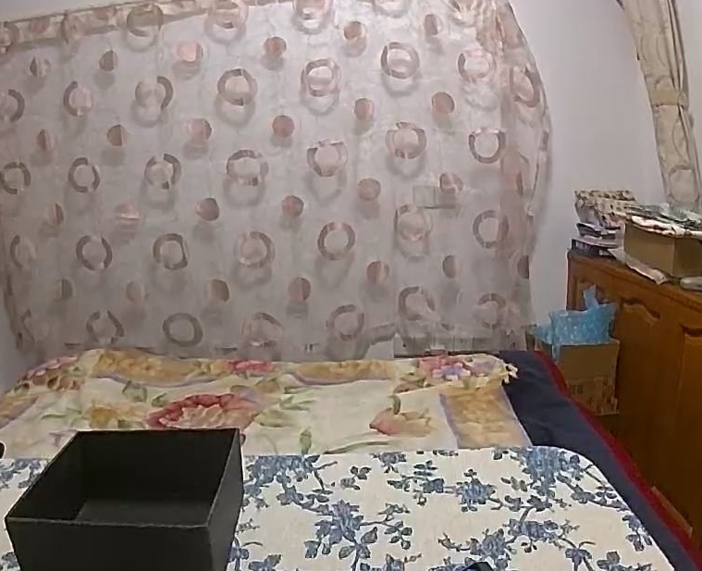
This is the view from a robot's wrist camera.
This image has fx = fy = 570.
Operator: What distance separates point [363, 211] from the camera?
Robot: 222.0 centimetres
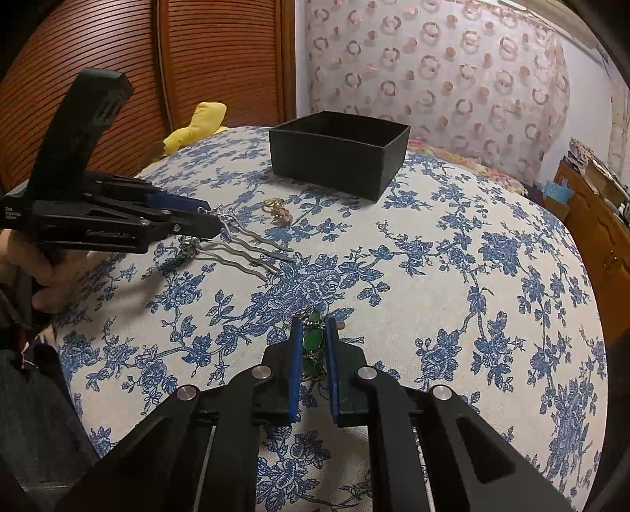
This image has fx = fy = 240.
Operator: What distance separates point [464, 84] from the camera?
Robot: 119.8 centimetres
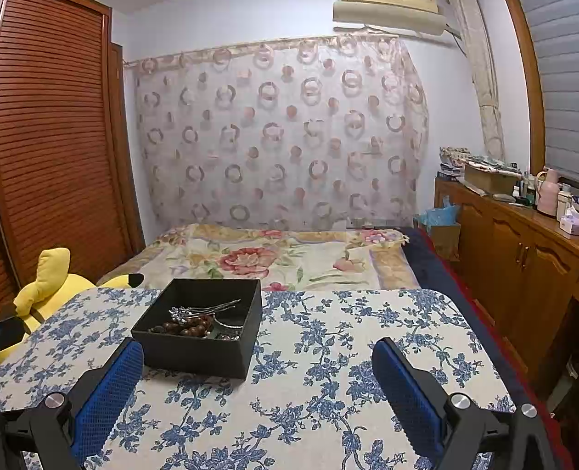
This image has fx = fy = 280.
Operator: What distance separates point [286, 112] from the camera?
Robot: 199.6 centimetres
